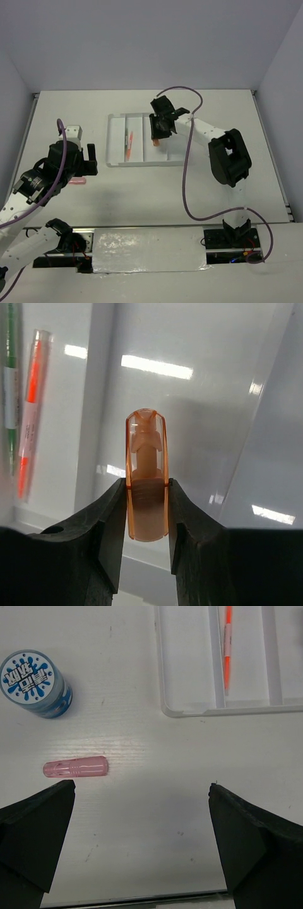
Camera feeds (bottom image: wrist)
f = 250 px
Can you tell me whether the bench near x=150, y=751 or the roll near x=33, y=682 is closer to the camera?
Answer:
The roll.
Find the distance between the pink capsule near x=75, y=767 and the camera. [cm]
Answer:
Maybe 33.0 cm.
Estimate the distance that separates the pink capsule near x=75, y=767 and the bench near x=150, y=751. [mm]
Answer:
approx 104 mm
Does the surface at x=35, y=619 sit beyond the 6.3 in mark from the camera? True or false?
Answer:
True
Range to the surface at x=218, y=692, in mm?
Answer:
Depth: 347 mm.
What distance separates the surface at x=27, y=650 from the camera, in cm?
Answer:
Its depth is about 27.2 cm.
